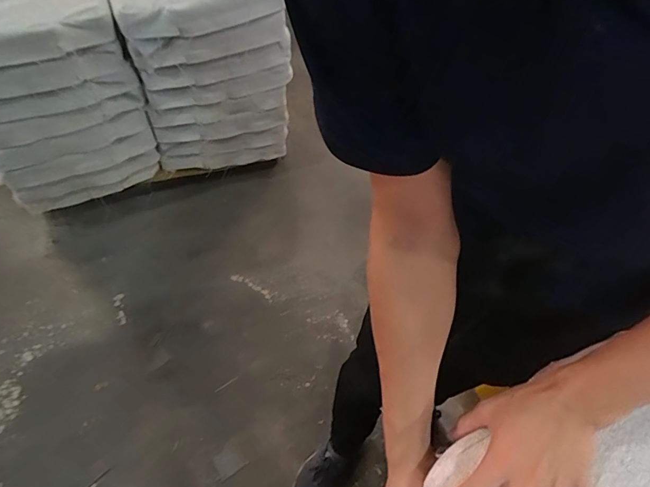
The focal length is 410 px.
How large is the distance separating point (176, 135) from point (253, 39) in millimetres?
467

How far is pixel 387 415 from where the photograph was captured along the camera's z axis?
0.47 m

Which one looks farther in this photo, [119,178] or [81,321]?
[119,178]

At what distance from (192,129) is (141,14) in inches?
16.38

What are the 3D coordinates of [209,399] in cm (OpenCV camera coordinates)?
(-35.6, 46.9, 126.3)

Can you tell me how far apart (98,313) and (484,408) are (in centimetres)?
136.2

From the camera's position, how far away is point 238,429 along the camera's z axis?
4.000 ft

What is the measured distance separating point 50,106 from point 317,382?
1264 millimetres

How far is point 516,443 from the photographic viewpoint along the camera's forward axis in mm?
397

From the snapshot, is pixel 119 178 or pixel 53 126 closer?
pixel 53 126

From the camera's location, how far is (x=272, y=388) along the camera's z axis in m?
1.29

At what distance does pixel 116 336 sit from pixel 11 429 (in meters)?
0.37

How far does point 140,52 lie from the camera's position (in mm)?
1227

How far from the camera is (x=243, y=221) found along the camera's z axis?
5.462ft

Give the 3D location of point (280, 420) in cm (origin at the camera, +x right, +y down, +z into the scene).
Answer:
(-13.6, 51.6, 123.4)

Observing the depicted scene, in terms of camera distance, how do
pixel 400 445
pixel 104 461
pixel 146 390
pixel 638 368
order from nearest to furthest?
pixel 638 368, pixel 400 445, pixel 104 461, pixel 146 390

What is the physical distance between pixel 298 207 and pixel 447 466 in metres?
1.31

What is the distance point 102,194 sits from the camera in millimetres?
1616

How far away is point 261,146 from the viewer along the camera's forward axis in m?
1.59

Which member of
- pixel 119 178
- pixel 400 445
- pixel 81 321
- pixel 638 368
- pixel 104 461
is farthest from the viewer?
pixel 119 178

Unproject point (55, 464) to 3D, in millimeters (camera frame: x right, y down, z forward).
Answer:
(-747, 607, 1136)

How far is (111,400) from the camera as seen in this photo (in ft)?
4.06
